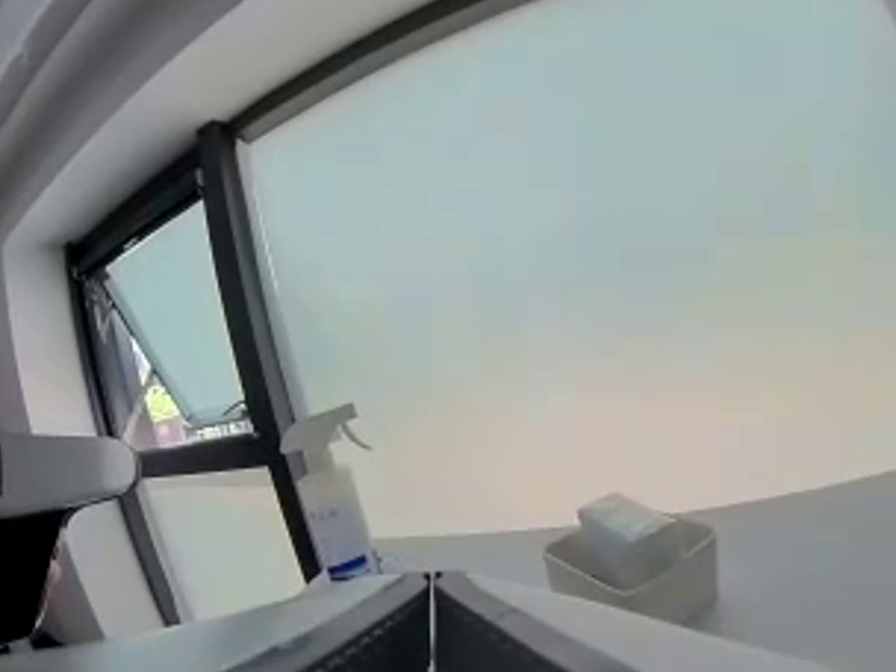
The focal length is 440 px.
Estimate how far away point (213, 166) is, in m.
1.062
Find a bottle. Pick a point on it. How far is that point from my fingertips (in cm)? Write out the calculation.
Where the fingertips would meet: pixel (406, 579), depth ≈ 10.7 cm
Bottle: pixel (337, 526), depth ≈ 44.8 cm
Forward = object depth − fingertip depth = 44.8 − 10.7 = 34.1 cm
Right of the fingertips ≈ -9.5 cm
Down from the fingertips ≈ 11.2 cm
Straight-line distance = √(forward² + right² + down²) = √(34.1² + (-9.5)² + 11.2²) = 37.1 cm
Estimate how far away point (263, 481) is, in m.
1.243
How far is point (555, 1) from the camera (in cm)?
77.8
